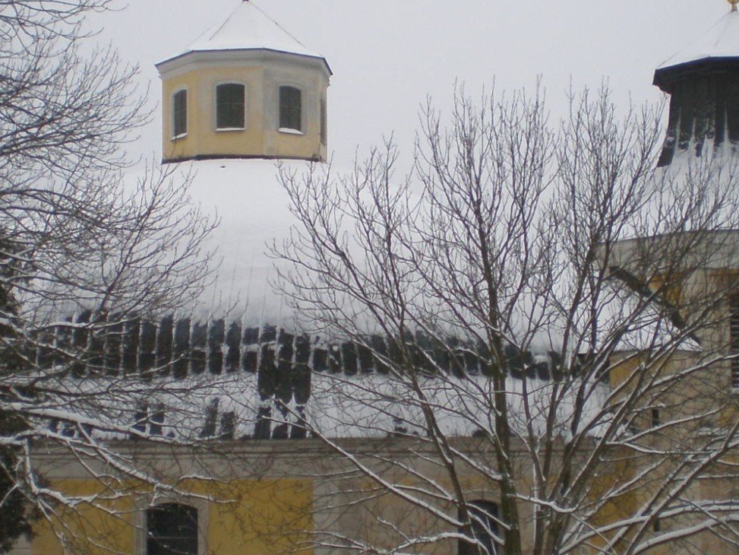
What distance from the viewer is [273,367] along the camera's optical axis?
20782 millimetres

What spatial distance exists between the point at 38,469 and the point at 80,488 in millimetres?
3668

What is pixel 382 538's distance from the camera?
20533 millimetres

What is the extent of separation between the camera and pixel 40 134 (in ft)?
42.3

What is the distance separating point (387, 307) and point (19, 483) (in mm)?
4938

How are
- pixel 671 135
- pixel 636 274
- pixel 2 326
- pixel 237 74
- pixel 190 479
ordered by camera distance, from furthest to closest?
pixel 237 74, pixel 671 135, pixel 190 479, pixel 636 274, pixel 2 326

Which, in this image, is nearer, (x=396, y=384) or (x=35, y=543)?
(x=396, y=384)

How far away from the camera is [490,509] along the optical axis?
67.8 ft

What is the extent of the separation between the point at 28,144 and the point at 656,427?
7625mm

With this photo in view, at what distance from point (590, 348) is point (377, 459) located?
4.20 m

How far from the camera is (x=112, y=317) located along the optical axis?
1385cm

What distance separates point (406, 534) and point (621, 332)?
5.34 metres

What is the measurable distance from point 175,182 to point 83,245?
1086cm

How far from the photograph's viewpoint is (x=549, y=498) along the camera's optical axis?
1474 centimetres

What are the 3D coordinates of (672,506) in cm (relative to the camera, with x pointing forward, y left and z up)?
(1536, -358, -271)

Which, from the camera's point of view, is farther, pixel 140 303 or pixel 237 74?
pixel 237 74

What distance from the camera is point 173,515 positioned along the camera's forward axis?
21291mm

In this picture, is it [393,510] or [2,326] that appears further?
[393,510]

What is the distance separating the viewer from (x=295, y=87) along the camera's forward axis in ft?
89.7

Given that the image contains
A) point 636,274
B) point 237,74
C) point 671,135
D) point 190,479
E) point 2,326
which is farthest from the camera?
point 237,74

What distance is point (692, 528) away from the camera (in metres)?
15.2

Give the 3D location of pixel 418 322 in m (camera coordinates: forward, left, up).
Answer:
(15.77, -0.60, -0.55)

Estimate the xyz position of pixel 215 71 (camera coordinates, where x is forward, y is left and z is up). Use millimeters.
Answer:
(27099, 3181, 4231)
